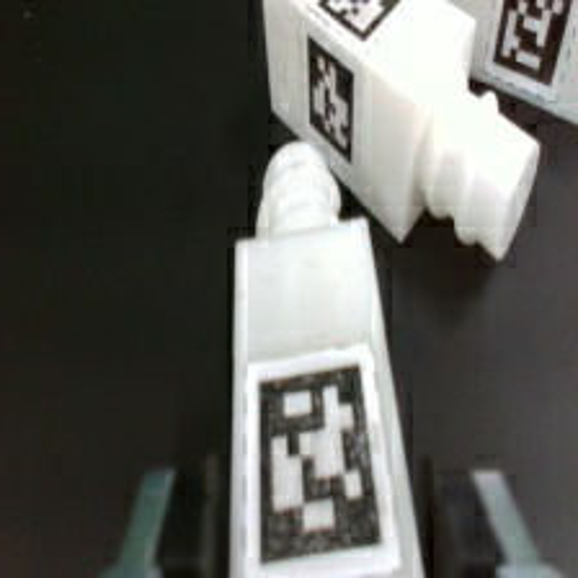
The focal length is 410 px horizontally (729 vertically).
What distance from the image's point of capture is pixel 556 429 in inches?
3.97

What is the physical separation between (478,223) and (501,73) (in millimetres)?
61

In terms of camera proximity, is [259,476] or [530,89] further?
[530,89]

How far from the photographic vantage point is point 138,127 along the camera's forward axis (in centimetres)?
16.3

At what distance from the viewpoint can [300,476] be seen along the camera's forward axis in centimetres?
7.0

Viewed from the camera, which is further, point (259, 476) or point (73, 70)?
point (73, 70)

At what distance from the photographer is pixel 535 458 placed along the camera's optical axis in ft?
0.324

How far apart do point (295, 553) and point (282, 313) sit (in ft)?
0.093

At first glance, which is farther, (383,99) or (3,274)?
(3,274)

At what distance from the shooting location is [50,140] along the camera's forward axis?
0.537 feet

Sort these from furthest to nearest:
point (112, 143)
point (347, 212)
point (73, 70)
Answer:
point (73, 70)
point (112, 143)
point (347, 212)

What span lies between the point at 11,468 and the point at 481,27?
0.171 m

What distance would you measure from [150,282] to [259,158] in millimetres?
46

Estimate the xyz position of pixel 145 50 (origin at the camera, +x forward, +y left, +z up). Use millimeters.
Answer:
(185, 67, 60)

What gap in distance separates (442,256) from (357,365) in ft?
0.195

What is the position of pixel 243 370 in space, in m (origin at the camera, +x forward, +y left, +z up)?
(0.080, 0.010, -0.010)

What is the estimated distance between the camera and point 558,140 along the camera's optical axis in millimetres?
141

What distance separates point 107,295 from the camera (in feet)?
0.426

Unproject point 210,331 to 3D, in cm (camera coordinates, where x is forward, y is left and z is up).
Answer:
(12.1, 2.5, -0.8)

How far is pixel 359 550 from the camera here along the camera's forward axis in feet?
0.212

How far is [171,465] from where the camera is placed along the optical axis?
10.6 cm

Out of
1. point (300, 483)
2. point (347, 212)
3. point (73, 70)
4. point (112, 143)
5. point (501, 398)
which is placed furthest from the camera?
point (73, 70)

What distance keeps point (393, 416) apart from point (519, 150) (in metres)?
0.061
